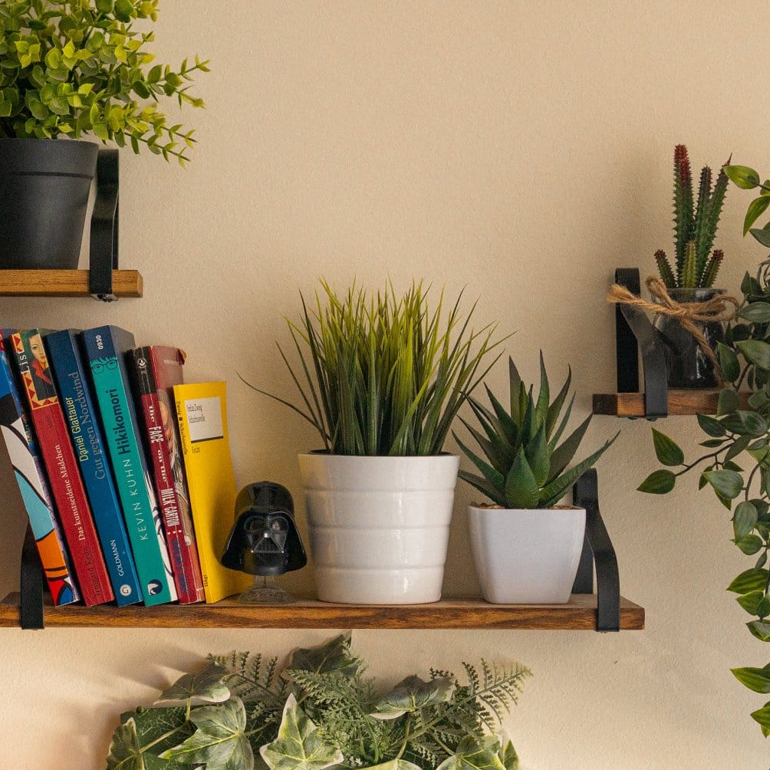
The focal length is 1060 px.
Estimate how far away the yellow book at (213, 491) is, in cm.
111.1
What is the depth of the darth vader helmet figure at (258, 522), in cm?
107.1
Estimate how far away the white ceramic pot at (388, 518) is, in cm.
106.9
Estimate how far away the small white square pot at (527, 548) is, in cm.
108.6
